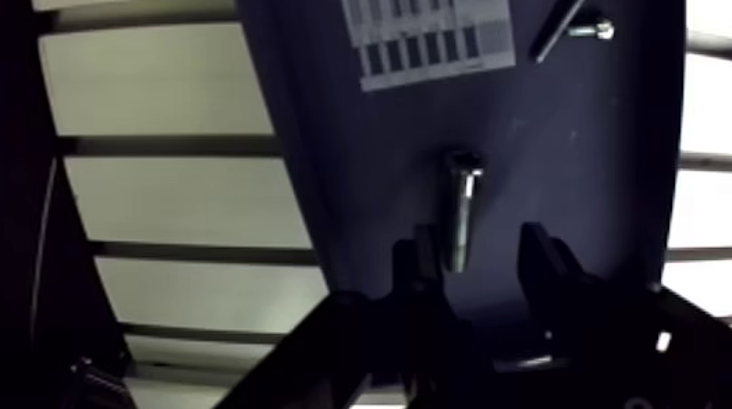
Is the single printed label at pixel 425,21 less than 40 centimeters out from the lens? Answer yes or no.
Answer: Yes
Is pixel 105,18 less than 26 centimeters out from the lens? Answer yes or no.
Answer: Yes
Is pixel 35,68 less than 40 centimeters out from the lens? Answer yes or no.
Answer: Yes
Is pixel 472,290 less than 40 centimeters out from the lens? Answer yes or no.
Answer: Yes
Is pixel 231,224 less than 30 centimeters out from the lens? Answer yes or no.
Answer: Yes
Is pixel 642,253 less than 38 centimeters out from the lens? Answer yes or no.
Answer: Yes
